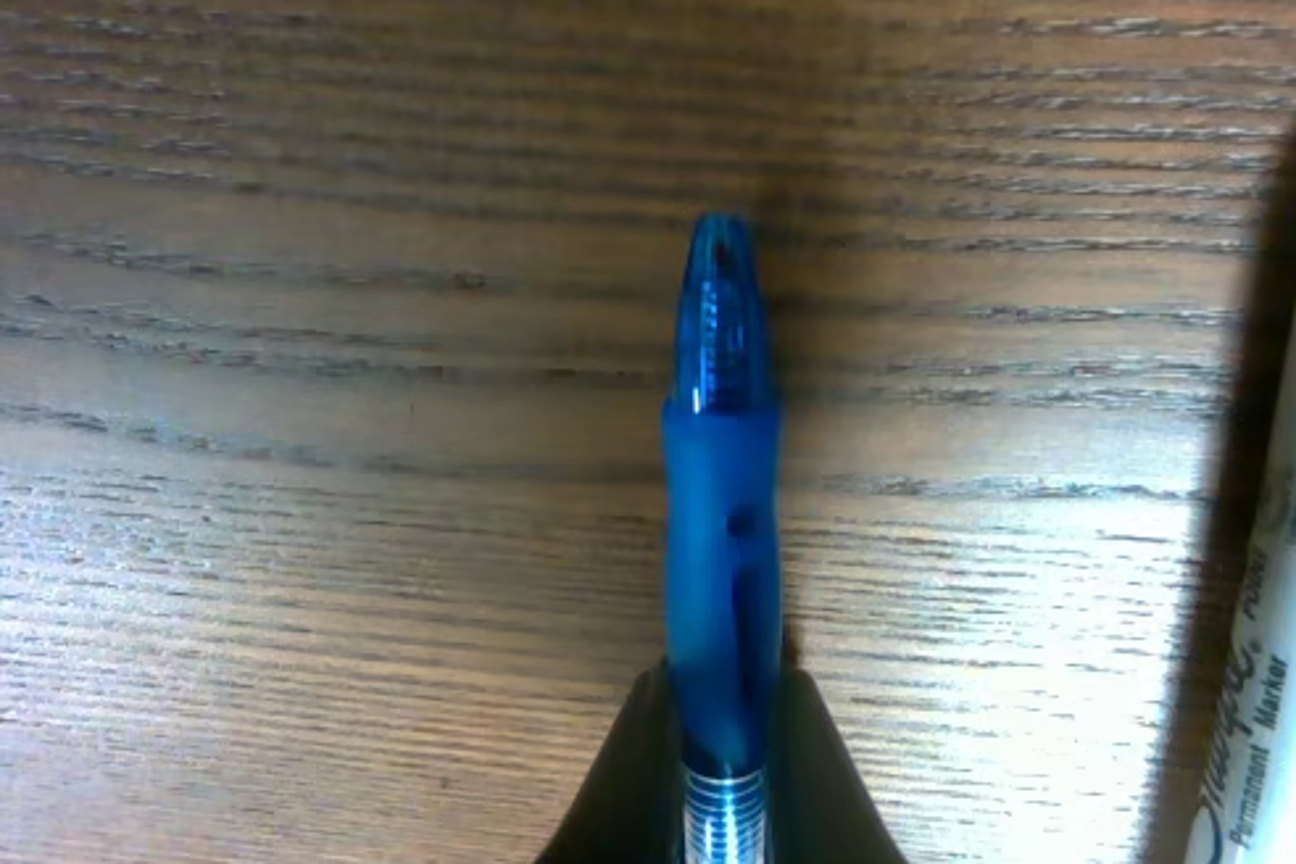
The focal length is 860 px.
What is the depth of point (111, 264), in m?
0.088
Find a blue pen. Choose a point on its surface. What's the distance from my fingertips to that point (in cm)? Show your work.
Where the fingertips would meet: at (728, 711), depth: about 9.5 cm
Blue pen: at (723, 401), depth: about 7.6 cm
Ahead = object depth - fingertip depth = 7.6 - 9.5 = -1.9 cm
Right of the fingertips: about 0.0 cm
Down from the fingertips: about -3.4 cm
Total distance = sqrt(ahead^2 + right^2 + down^2) = sqrt((-1.9)^2 + 0.0^2 + (-3.4)^2) = 3.9 cm
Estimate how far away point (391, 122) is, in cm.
8.0
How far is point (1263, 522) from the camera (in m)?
0.082
